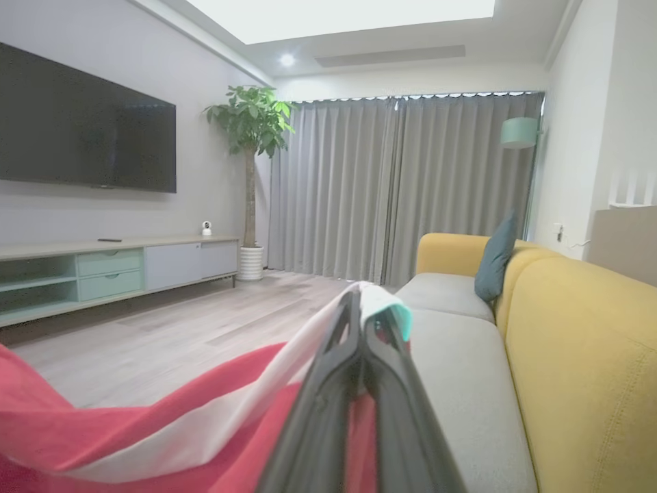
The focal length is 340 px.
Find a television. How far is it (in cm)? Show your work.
Position in the image: (78, 127)
Opposite edges: (75, 186), (84, 72)
Size in pixels = sqrt((84 - 75)**2 + (186 - 72)**2) = 114 px
Real size ~ 73.3 cm
Depth = focal length * real size / size in pixels = 340 * 73.3 / 114 = 218.6 cm
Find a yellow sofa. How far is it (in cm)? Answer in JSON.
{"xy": [612, 369], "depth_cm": 49.0}
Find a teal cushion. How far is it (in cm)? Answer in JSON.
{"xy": [497, 256], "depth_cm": 176.7}
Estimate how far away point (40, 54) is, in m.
1.890
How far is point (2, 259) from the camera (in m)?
1.572
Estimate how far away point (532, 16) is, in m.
2.514
